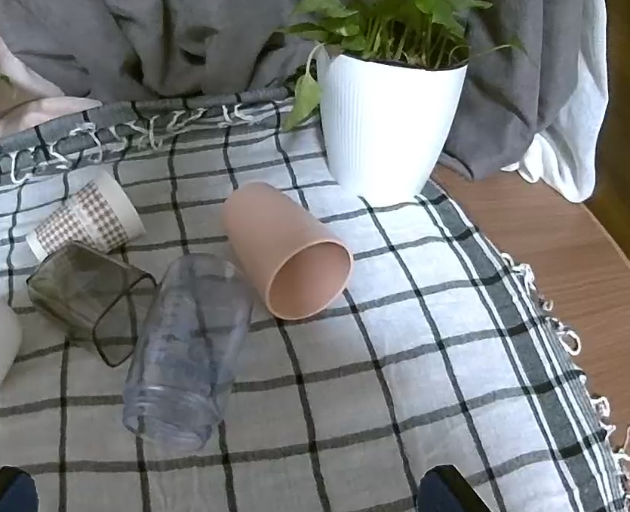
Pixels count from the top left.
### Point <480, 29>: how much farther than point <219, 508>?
About 18.6 centimeters.

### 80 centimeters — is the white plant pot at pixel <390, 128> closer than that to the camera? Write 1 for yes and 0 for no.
1

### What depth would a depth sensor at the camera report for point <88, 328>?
Close to 28.7 centimeters.

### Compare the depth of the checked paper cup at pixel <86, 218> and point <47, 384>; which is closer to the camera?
The nearer one is point <47, 384>.

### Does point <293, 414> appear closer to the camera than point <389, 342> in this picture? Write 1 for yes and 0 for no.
1

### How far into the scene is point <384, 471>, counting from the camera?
Around 28.4 centimeters.

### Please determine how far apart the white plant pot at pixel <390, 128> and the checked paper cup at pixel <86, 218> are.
Best guess: 27.8 centimeters.

